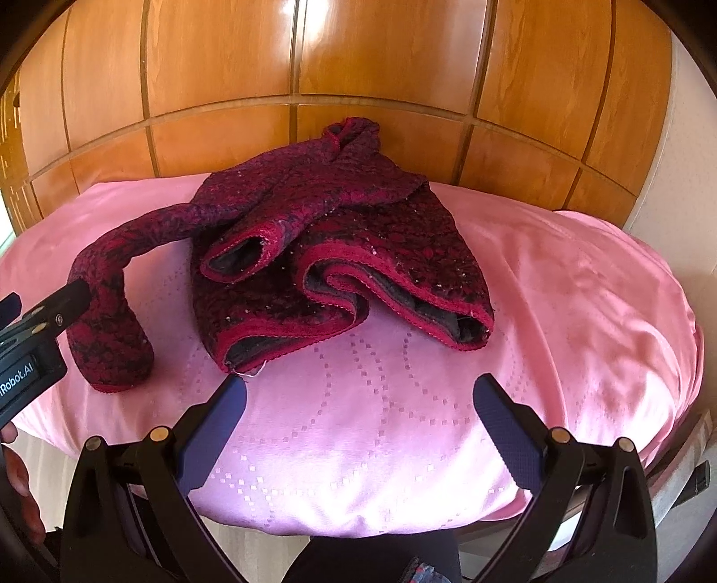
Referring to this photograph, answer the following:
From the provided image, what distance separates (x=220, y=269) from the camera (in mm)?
205

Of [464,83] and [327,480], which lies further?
[464,83]

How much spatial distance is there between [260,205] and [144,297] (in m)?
0.165

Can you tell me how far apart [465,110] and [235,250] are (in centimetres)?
62.1

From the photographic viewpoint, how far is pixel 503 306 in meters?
0.293

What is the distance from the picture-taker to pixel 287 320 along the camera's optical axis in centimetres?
20.3

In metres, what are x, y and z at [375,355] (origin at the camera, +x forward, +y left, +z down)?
(0.225, -0.011, 0.044)

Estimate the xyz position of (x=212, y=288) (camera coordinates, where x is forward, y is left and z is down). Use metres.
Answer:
(0.209, 0.125, -0.012)

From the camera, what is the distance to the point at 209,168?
1.993 ft

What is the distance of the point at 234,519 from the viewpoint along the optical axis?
144 mm

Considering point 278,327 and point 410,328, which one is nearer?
point 278,327

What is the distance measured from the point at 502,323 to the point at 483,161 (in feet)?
1.767

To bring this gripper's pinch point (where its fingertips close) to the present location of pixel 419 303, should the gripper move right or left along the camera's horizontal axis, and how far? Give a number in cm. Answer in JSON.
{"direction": "right", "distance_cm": 4.3}

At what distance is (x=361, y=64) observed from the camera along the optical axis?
17.32 inches

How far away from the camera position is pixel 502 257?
364 mm

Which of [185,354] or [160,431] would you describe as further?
[185,354]

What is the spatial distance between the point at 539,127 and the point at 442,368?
2.320 ft

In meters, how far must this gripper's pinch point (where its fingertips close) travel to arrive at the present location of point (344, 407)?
0.077

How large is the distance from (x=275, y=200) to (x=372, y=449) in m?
0.226

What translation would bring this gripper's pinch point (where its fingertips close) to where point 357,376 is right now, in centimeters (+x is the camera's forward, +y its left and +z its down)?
(8.1, 0.4, 2.1)

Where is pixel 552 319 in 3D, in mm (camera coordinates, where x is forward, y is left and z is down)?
(298, -244, 23)

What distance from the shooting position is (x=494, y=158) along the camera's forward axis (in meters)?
0.602

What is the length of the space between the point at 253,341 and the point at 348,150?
42.2 centimetres

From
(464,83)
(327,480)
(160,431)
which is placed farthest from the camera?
(464,83)

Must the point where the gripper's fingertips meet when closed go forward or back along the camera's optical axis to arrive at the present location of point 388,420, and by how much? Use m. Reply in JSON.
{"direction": "forward", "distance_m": 0.061}

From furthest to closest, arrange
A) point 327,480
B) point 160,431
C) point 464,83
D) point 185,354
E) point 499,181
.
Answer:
point 499,181
point 464,83
point 185,354
point 327,480
point 160,431

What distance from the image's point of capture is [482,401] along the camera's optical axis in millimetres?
99
